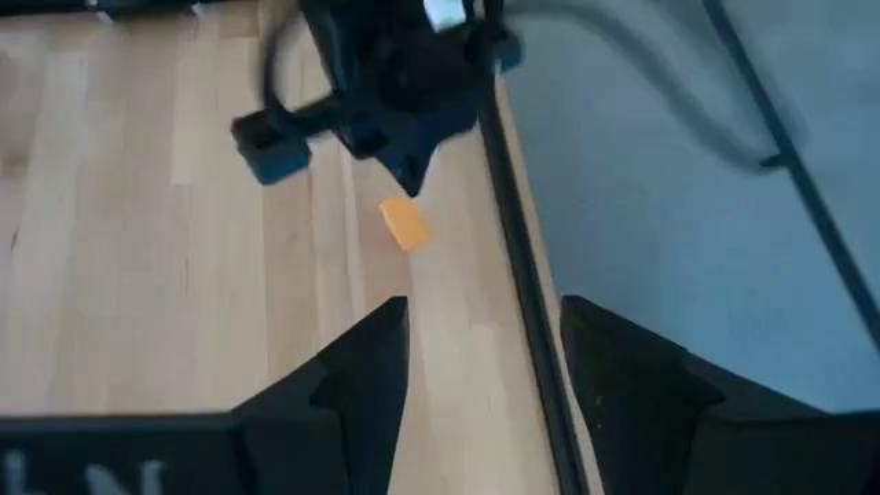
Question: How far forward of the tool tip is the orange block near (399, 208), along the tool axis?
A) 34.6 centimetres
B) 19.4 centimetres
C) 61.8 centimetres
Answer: A

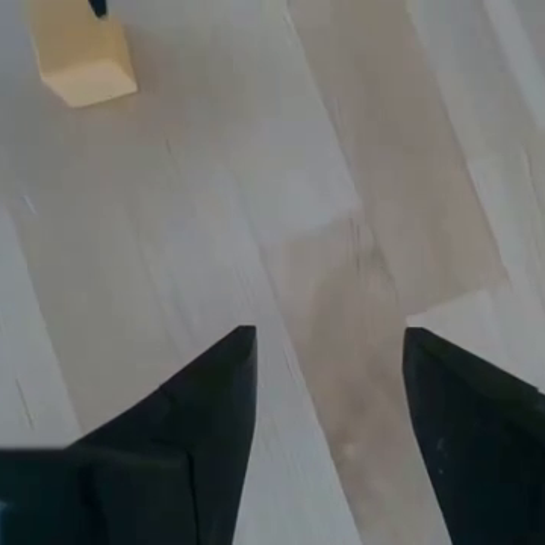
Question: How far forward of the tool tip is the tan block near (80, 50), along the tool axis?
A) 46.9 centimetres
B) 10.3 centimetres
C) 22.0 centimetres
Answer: B

